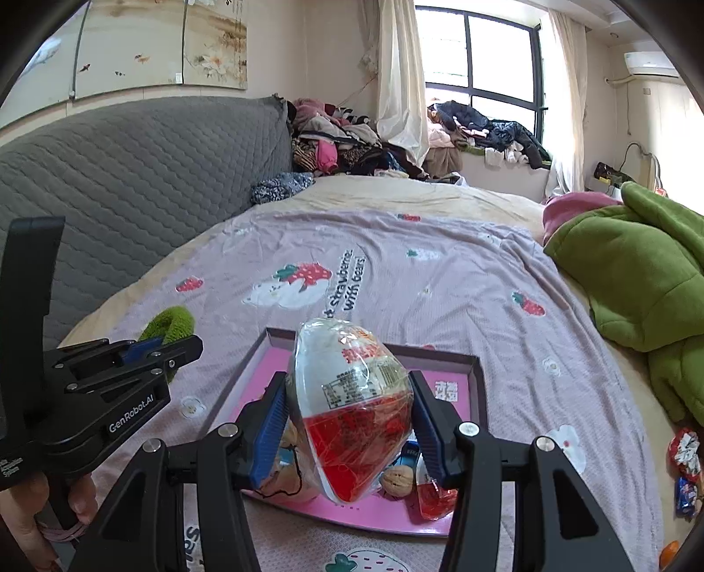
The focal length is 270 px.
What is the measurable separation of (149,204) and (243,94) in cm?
115.1

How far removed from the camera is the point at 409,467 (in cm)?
21.9

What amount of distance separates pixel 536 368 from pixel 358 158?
1673 millimetres

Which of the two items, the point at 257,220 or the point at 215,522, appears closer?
the point at 215,522

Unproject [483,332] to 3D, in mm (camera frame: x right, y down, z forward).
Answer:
(213, 39, 390)

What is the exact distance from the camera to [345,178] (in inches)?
55.28

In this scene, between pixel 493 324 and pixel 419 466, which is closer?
pixel 419 466

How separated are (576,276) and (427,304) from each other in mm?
419

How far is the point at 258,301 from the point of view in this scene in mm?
474

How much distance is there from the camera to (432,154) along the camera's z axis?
2058 mm

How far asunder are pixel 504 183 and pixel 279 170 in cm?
211.9

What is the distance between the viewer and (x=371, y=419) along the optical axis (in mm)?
82

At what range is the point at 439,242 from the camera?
2.068 ft

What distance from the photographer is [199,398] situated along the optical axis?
0.999 ft

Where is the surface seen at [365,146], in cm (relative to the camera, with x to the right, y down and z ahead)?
(11.1, -110.8, 161.8)

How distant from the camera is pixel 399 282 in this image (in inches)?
19.93

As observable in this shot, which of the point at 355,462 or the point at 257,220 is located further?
the point at 257,220
